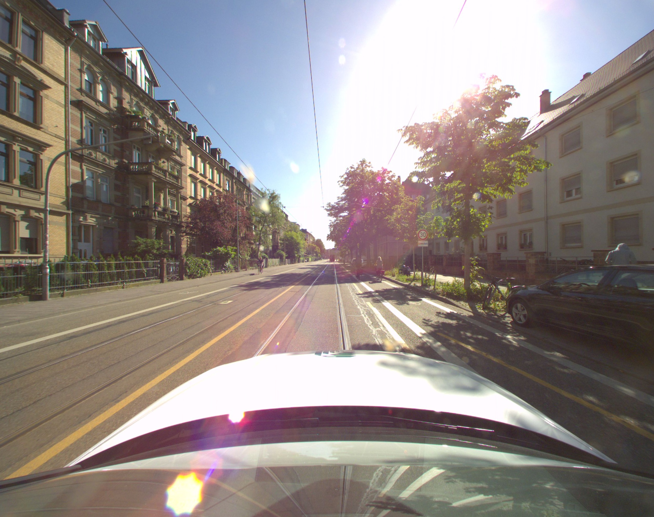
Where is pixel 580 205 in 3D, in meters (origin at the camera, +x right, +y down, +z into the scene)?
(15.26, -3.11, 15.01)

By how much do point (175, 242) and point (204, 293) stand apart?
51.0 ft

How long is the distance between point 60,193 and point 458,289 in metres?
22.8

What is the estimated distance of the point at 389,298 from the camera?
9497 mm

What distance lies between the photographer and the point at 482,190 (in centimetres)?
1028

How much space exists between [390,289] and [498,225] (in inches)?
651

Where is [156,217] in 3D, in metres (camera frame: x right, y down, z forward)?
(-14.66, -3.27, 20.42)

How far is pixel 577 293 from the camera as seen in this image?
14.3ft

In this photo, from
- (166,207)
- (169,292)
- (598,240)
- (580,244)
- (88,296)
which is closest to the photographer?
(88,296)

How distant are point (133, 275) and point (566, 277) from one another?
18099mm

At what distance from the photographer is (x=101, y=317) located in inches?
262

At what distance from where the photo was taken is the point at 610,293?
4.05m

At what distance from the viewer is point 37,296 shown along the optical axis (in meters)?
8.94

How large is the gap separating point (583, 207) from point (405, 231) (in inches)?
421

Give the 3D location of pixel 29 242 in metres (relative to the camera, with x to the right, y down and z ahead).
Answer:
(-18.89, -0.91, 15.28)

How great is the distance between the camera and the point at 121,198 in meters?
19.5

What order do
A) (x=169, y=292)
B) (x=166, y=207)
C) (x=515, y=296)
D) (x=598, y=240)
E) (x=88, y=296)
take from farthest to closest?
(x=166, y=207) > (x=598, y=240) > (x=169, y=292) > (x=88, y=296) > (x=515, y=296)

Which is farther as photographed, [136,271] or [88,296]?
[136,271]

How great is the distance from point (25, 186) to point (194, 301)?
14.1 m

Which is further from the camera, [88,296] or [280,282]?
[280,282]

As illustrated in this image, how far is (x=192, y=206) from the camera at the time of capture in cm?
2952

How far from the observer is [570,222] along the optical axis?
616 inches
